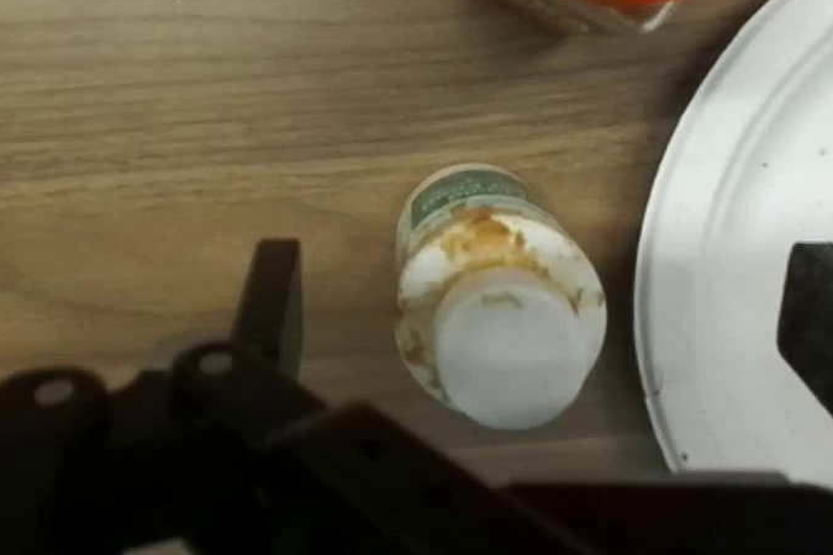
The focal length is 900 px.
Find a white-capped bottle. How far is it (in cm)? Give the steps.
Pixel: (499, 283)
Endpoints: (398, 295), (604, 298)
Size in pixels = √((604 - 398)² + (298 - 295)²) = 206 px
Physical size ≈ 3.9 cm
Distance from the camera = focal length · physical size / size in pixels = 900 · 3.9 / 206 = 17.0 cm
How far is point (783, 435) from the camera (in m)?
0.253
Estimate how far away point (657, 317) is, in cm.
23.7
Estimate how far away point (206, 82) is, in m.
0.248
